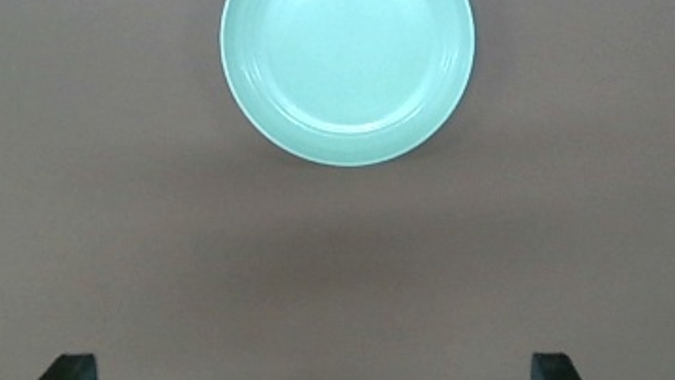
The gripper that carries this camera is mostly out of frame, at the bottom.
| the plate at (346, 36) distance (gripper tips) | 17.3 inches |
